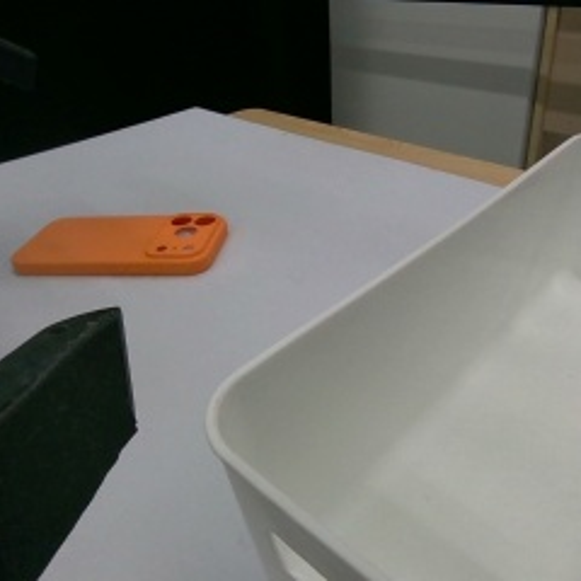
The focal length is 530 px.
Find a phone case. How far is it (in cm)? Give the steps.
Location: (122, 245)
Edge pixels: (25, 244), (223, 244)
Span in the image = 223 - 25 = 198 px
Real span: about 15.3 cm
Distance = focal length * real span / span in the image = 530 * 15.3 / 198 = 41.0 cm
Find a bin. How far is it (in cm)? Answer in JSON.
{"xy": [504, 364], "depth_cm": 27.4}
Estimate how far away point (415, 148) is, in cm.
61.9
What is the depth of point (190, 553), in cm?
20.1
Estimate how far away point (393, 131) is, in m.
1.74
